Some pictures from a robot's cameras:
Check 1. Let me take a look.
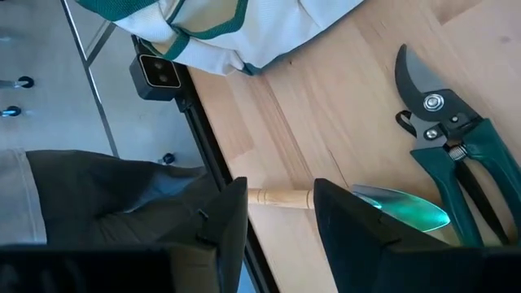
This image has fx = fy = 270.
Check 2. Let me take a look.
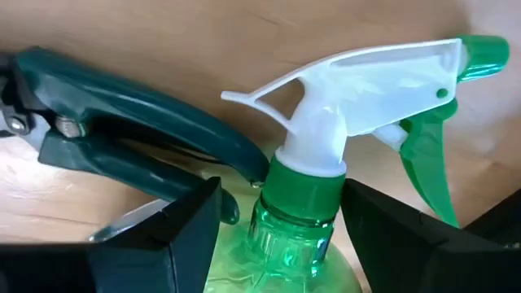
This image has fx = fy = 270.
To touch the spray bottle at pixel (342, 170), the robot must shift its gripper 2 centimeters right, 1 centimeter up and 1 centimeter back.
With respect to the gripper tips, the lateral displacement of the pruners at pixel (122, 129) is 7 centimeters left.
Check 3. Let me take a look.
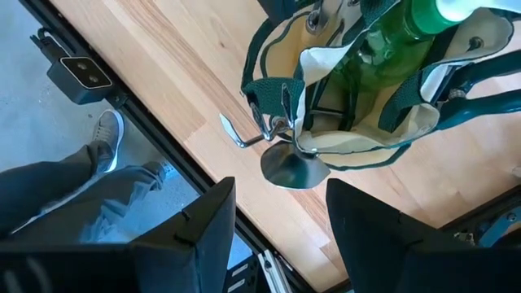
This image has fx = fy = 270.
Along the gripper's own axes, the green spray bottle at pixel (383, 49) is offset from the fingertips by 9 centimeters right, 5 centimeters up and 12 centimeters forward.
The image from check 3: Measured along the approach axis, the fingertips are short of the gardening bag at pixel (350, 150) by 8 centimeters.
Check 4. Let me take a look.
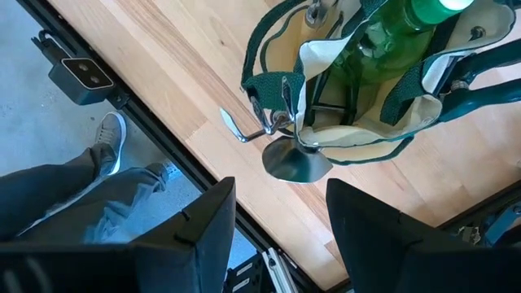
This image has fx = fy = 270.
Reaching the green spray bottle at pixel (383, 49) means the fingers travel 9 centimeters right, 5 centimeters up and 13 centimeters forward.
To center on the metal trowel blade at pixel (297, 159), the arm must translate right.
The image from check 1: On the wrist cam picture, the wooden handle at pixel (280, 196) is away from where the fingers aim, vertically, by 8 centimeters down.
